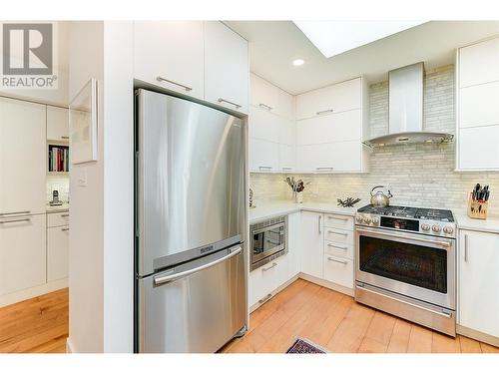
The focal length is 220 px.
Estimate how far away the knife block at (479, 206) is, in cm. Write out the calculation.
Edges: (471, 193), (471, 218)
Real span ≈ 21.7 cm
Apparent span = 218 - 193 = 25 px
Depth = focal length × real span / apparent span = 220 × 21.7 / 25 = 191.0 cm
